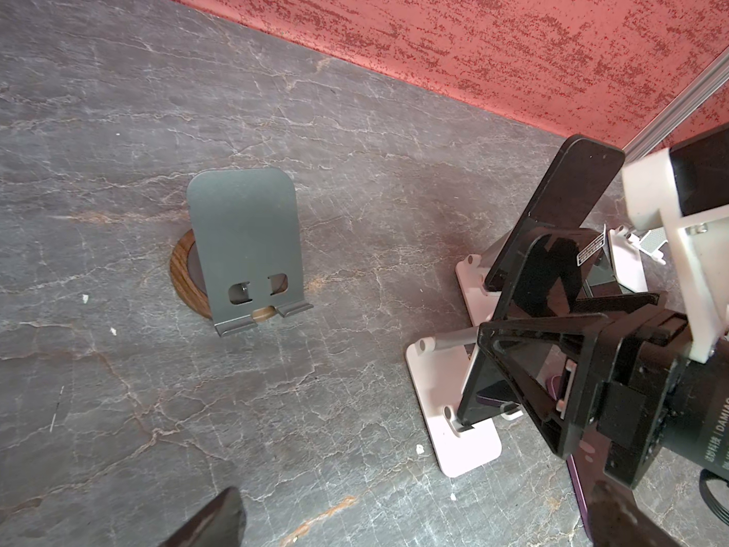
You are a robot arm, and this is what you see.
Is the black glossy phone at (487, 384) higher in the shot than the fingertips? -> yes
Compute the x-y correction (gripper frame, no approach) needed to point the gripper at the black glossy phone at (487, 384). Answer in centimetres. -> 5.2 centimetres to the right; 6.8 centimetres down
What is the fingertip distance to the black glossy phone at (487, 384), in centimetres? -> 15.8 centimetres
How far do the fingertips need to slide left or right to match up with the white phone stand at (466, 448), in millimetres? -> 46 millimetres to the right
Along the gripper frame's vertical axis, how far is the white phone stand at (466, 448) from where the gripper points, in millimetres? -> 147 millimetres down
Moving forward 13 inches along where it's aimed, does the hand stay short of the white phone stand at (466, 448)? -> no
